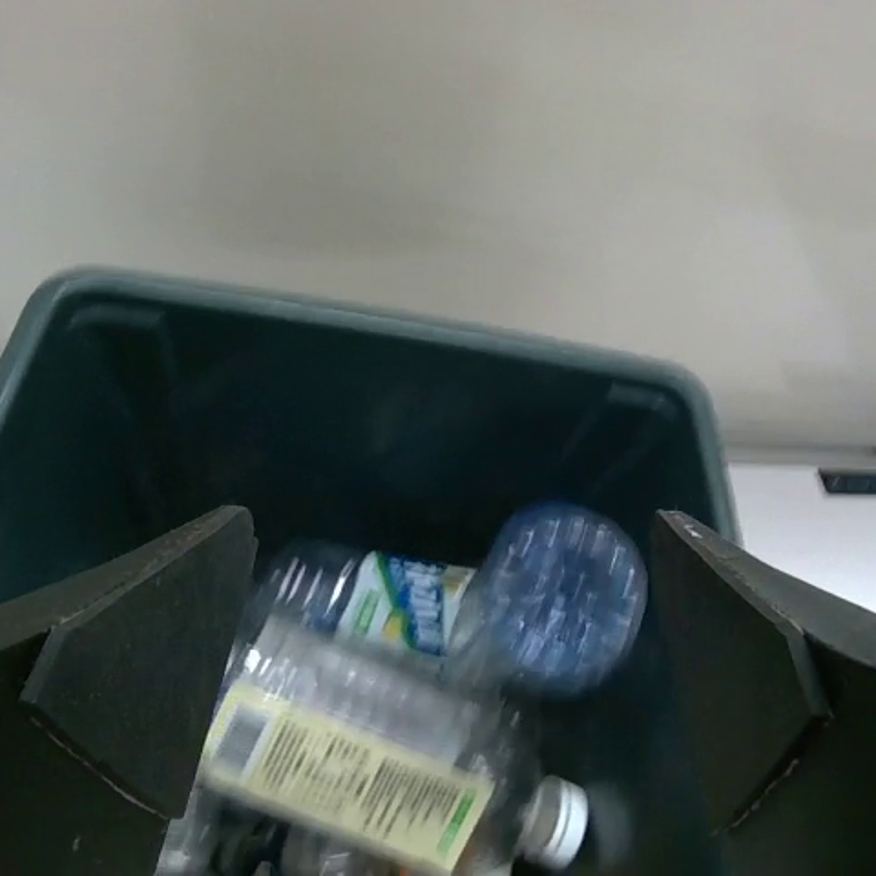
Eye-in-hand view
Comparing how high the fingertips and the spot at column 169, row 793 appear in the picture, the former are higher.
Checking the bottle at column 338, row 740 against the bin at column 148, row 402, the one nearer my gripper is the bottle.
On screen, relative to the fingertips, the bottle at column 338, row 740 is lower.
